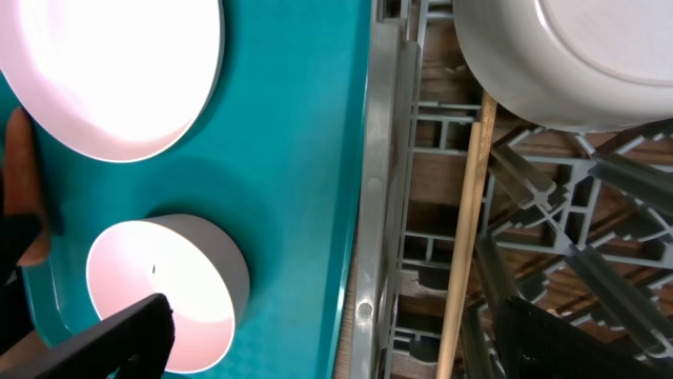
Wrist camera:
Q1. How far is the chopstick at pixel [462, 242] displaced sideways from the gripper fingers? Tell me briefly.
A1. Close to 0.069 m right.

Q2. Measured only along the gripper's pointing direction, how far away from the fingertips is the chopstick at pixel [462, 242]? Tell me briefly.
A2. Roughly 0.084 m ahead of the tips.

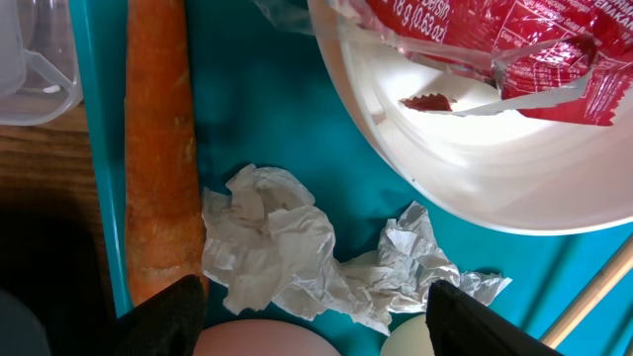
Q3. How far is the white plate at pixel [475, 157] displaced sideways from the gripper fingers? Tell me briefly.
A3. Close to 0.062 m right.

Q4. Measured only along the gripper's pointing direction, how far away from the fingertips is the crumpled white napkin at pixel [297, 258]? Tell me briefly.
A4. Roughly 0.024 m ahead of the tips.

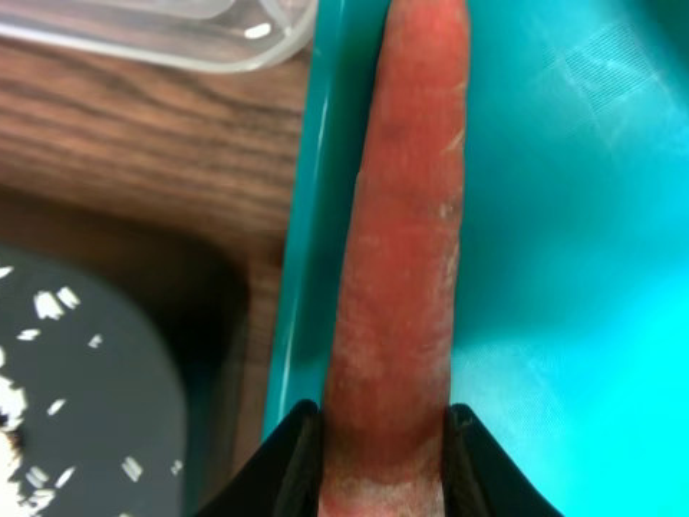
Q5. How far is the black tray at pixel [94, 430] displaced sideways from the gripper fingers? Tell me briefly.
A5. Close to 0.085 m left.

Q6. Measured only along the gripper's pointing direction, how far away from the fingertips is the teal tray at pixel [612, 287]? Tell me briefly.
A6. Roughly 0.020 m ahead of the tips.

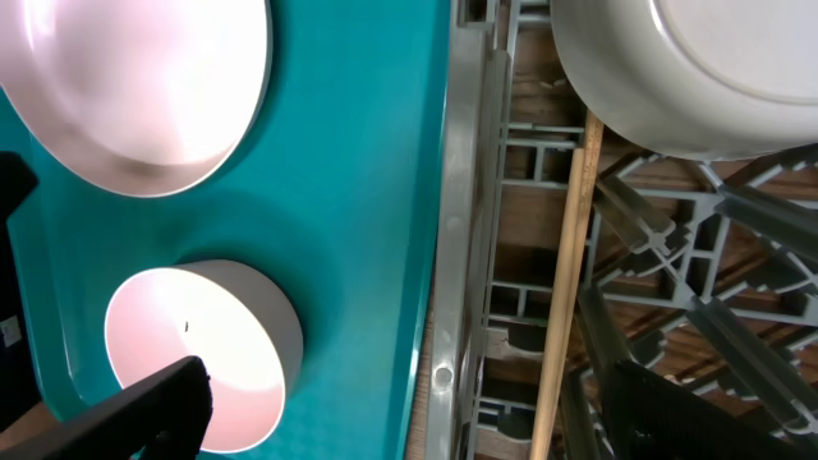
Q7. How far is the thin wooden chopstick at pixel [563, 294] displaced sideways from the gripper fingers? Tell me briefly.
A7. Close to 0.069 m right.

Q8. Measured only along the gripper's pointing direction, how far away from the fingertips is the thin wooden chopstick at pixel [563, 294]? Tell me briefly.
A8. Roughly 0.083 m ahead of the tips.

